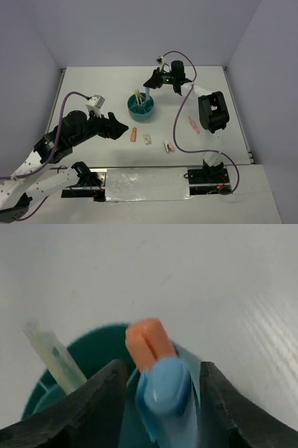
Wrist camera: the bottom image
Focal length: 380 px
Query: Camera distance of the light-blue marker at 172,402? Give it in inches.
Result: Maybe 7.2 in.
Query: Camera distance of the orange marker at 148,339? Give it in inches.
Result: Maybe 7.8 in.
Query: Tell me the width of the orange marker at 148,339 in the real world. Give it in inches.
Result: Around 0.9 in across.
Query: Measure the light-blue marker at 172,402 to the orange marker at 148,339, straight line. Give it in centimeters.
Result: roughly 3.6 cm
